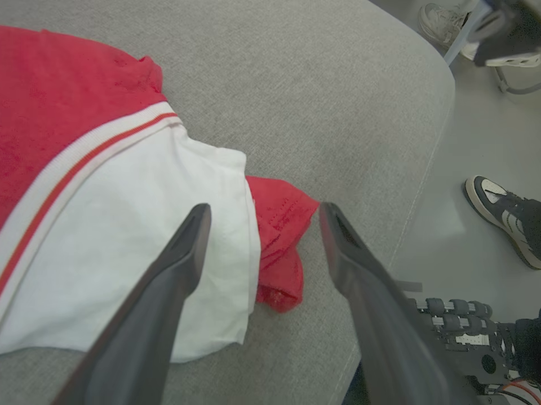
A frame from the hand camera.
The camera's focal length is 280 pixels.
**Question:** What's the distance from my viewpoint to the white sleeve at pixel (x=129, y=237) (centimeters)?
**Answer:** Looks like 14.5 cm.

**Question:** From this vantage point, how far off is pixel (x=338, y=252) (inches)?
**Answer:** It's 3.3 in away.

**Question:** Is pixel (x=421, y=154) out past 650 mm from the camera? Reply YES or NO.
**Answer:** NO.

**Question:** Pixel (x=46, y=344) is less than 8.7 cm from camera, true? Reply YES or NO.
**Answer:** NO.

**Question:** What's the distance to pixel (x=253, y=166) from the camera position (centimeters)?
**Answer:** Looks like 20.5 cm.

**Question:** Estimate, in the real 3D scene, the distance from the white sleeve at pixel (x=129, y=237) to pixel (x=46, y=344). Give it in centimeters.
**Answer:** ~6.1 cm

